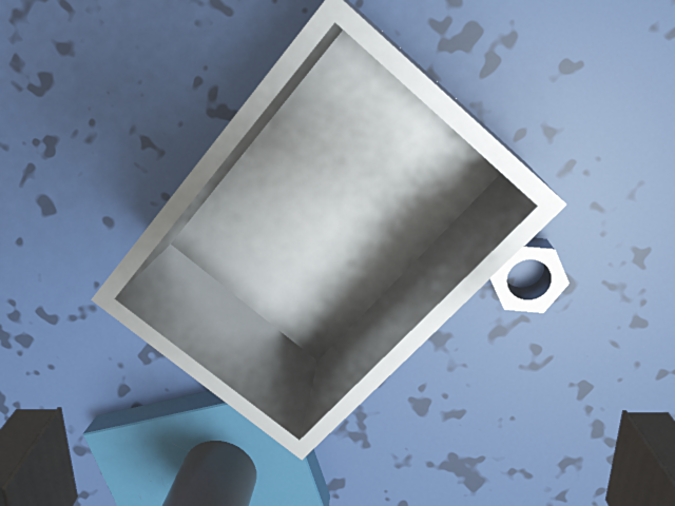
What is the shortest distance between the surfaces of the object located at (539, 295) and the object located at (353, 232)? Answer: ~1.2 centimetres
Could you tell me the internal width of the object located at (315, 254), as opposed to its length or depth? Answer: ~5.8 centimetres
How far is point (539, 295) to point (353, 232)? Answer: ~5.6 centimetres
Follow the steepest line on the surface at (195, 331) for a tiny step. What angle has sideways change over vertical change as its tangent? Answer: ~0°
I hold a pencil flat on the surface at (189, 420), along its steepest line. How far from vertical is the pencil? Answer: ~90°
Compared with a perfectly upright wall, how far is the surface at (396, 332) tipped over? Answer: ~0°
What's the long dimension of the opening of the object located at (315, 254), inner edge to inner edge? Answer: ~8.3 centimetres
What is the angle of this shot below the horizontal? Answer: ~70°
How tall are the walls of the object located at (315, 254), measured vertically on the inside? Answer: ~4.2 centimetres
